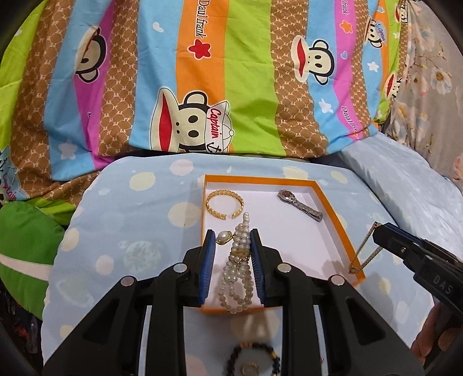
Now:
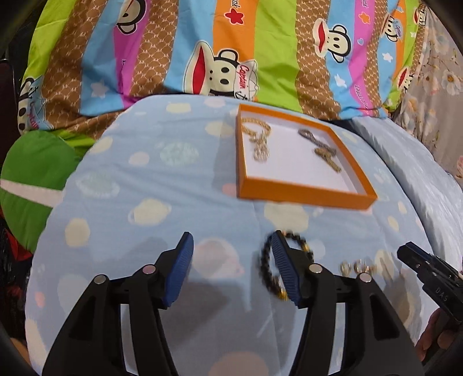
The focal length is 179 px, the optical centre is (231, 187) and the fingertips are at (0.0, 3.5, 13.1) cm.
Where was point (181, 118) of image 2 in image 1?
[144, 199]
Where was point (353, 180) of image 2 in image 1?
[339, 248]
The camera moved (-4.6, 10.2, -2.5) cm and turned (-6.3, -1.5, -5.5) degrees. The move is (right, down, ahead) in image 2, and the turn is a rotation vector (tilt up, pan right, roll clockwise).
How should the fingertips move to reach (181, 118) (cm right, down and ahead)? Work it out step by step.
Same point in image 1: (144, 199)
Lens distortion: too large to triangulate
Estimated depth ≈ 29.8 cm
Right of the camera ≈ -9.1 cm
Down from the camera ≈ -12.7 cm
Offset = (right, down, depth) − fingertips = (-9.1, -12.7, 29.8) − (0.0, 3.5, 13.1) = (-9.1, -16.2, 16.7) cm
Between the fingers? no
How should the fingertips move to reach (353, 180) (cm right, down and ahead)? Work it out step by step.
Same point in image 1: (339, 248)
Lens distortion: too large to triangulate
Estimated depth ≈ 25.6 cm
Right of the camera ≈ 21.0 cm
Down from the camera ≈ -1.4 cm
Offset = (right, down, depth) − fingertips = (21.0, -1.4, 25.6) − (0.0, 3.5, 13.1) = (21.0, -4.9, 12.5) cm
Between the fingers? no
